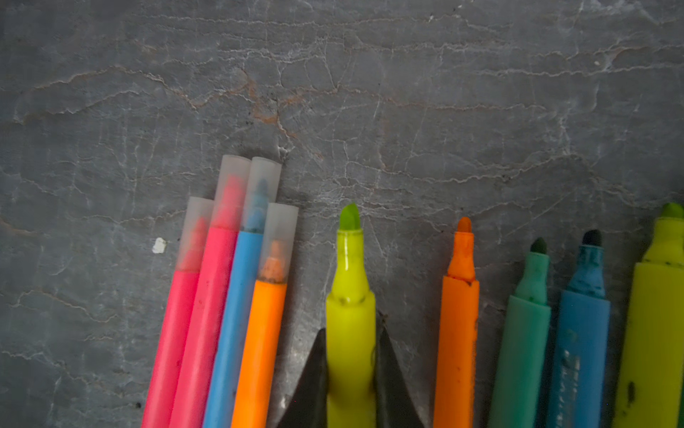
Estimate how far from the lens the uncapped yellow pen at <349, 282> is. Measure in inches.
3.3in
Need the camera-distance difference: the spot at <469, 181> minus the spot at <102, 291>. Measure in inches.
-0.8in
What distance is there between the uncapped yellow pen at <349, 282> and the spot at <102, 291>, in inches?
6.1in
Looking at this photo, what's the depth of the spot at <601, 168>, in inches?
4.4in
